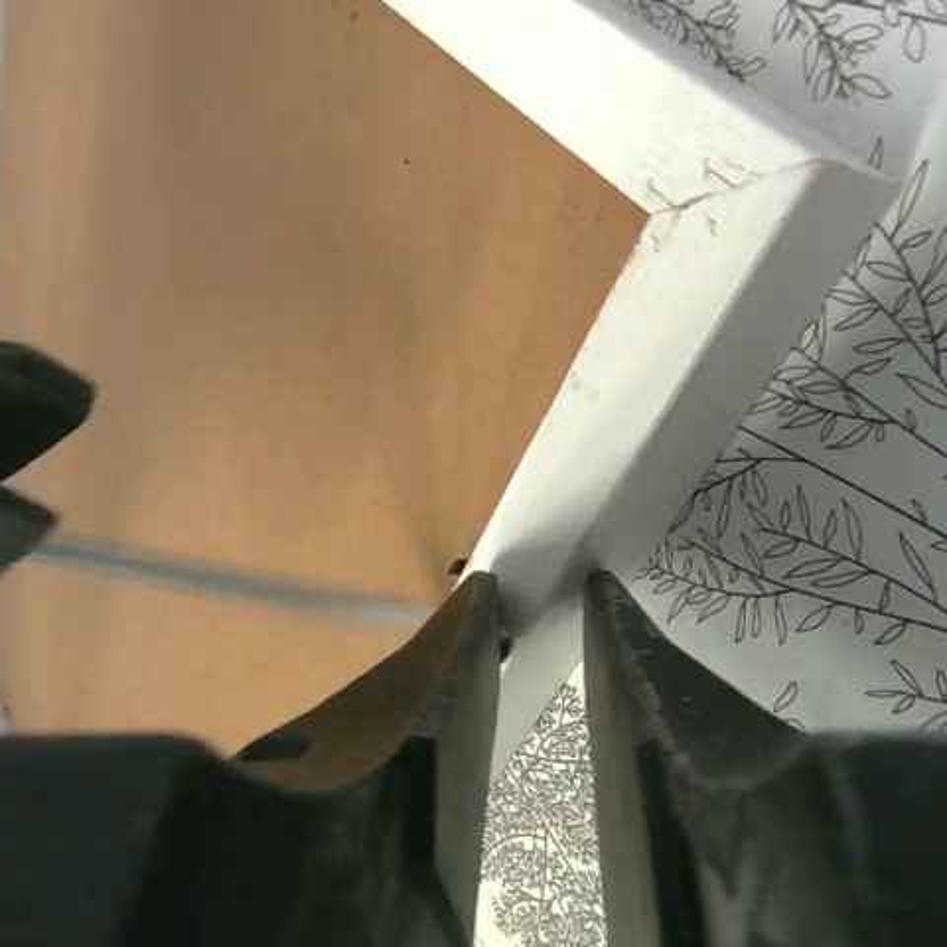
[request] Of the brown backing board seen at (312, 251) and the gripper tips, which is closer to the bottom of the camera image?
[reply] the gripper tips
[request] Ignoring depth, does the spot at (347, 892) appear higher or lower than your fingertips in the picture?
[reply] lower
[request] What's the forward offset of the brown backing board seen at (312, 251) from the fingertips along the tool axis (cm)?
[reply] about 7.7cm
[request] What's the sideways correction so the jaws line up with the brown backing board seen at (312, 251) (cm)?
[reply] left: 5.0cm
